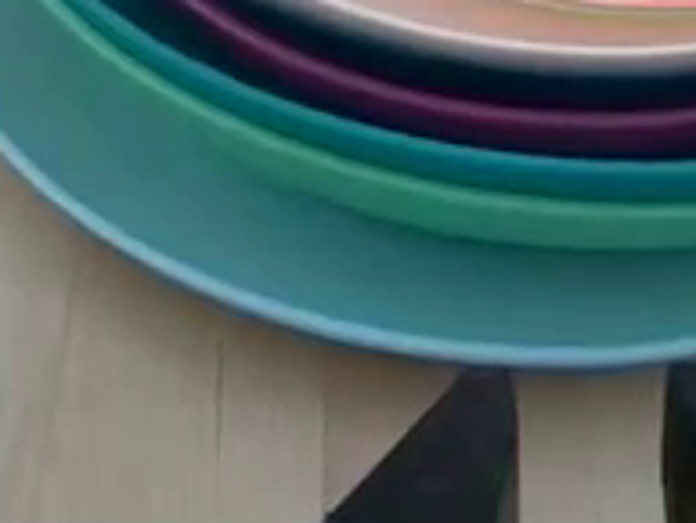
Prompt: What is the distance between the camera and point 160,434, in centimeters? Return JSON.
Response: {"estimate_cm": 20.4}

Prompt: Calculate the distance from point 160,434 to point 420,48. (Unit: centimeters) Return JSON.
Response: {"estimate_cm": 7.9}

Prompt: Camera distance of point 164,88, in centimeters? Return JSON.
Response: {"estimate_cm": 19.8}

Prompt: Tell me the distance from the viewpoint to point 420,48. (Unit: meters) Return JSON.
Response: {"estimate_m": 0.189}

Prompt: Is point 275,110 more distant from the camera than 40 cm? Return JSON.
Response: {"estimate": false}

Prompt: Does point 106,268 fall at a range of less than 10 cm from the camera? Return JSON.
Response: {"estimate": false}

